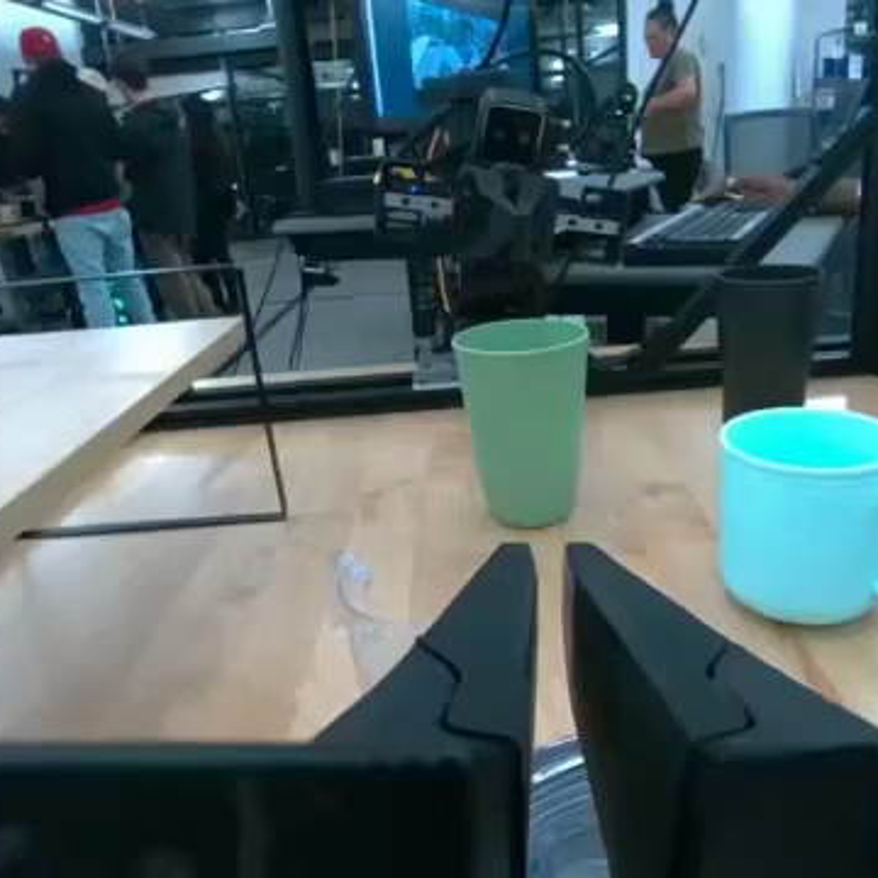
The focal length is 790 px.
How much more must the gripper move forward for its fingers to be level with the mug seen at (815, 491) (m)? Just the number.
0.229
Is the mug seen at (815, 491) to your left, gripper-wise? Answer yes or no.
no
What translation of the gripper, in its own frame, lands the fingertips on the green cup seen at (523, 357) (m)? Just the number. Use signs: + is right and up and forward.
(0.015, -0.053, 0.353)
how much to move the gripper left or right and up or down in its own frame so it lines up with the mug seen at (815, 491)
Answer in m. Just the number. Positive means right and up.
(0.141, -0.084)
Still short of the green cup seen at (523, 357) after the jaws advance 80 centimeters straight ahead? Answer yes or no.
no
